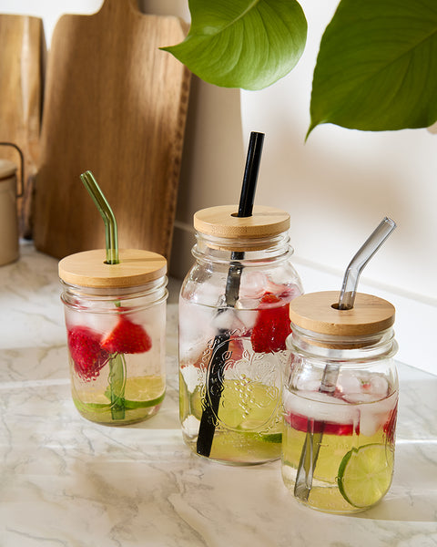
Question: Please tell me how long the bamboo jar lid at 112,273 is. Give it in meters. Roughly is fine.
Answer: 0.09 meters end to end.

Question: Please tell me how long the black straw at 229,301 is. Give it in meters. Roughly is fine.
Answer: 0.25 meters end to end.

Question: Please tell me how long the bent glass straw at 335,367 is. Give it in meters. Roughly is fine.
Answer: 0.20 meters end to end.

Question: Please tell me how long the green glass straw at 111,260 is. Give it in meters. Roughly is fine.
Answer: 0.20 meters end to end.

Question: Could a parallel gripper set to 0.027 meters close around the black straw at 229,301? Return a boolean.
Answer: true

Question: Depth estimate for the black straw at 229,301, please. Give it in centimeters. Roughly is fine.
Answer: About 77 centimeters from the camera.

